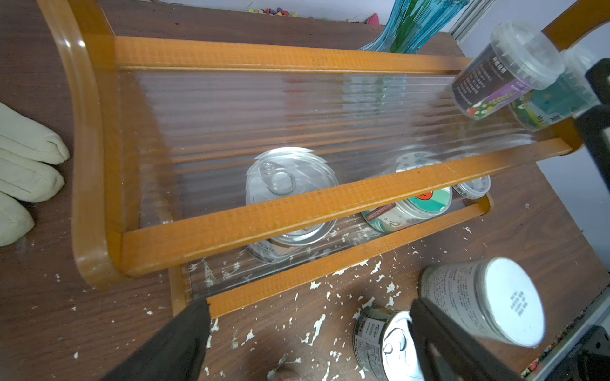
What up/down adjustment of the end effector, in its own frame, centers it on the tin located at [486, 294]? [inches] down: 4.3
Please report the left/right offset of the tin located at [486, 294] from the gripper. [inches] right: 7.5
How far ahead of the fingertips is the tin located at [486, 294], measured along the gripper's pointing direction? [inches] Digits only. 3.7
